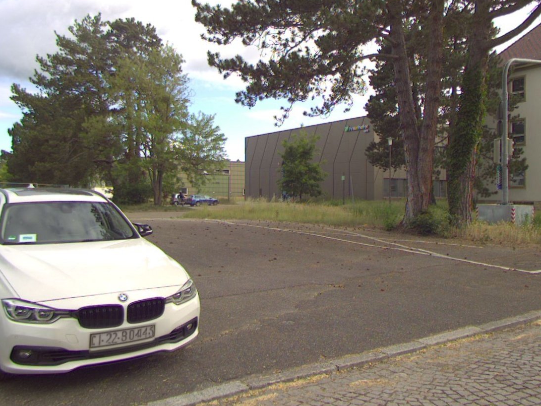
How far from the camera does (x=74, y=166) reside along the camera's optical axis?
46655mm

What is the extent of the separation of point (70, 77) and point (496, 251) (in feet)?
139

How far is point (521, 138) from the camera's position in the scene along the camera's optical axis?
42.0m

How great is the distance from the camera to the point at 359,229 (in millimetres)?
16681

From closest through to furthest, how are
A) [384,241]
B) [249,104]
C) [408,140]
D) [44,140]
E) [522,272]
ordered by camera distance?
[522,272]
[384,241]
[408,140]
[249,104]
[44,140]

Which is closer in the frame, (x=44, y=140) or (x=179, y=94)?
(x=44, y=140)

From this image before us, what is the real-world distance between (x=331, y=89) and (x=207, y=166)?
3284 cm

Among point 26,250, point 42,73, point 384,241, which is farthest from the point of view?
point 42,73

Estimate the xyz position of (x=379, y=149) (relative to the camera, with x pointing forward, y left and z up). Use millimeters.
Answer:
(42481, -9299, 4458)

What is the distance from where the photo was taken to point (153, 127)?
4225cm

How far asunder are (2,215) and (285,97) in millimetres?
9230

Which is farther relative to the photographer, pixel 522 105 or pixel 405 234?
pixel 522 105

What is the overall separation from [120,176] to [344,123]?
27.6m

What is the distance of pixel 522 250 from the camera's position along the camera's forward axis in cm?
1232

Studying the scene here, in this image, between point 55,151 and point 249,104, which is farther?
point 55,151

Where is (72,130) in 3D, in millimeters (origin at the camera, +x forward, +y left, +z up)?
(43910, 18332, 6399)

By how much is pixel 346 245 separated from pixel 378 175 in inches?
1769

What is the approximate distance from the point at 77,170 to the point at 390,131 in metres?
33.2

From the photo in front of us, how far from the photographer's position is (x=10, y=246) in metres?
4.45

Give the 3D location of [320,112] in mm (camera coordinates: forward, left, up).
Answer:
(21512, -2174, 3832)

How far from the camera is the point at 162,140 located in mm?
41116

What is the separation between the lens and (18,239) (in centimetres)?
462

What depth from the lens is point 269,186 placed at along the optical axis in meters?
72.0
